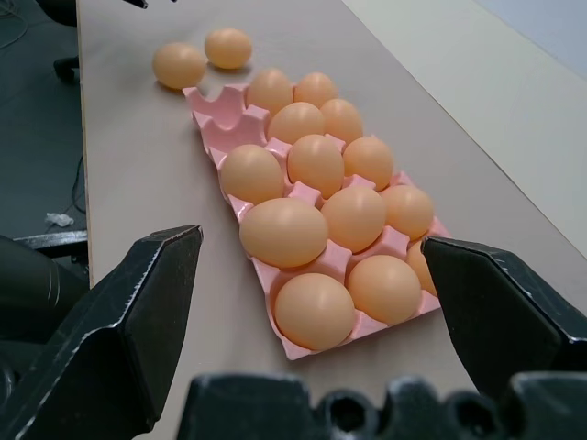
Q1. the camera and point (x=73, y=239) less than 100 cm apart? Yes or no?
A1. Yes

Q2. Checking: how far is point (x=210, y=172) from my camera right now? I need it in centimetres.
A2. 28.5 cm

Q3. Taking 20 cm as the threshold, is point (x=225, y=119) beyond it from the camera? Yes or no?
A3. Yes

Q4. Where along the depth axis is point (x=145, y=192), counting from the camera? I need it in centimetres.
A4. 25.6 cm

Q5. How far from the camera would you say point (x=244, y=137) is? I need it in centimetres.
A5. 28.4 cm

Q6. Which is farther from the spot the photo was taken from, point (x=341, y=262) or point (x=340, y=123)?
A6. Point (x=340, y=123)

Q7. I'd like to know the distance between point (x=145, y=192) and point (x=244, y=137). I need it in centimetres.
A7. 8.5 cm

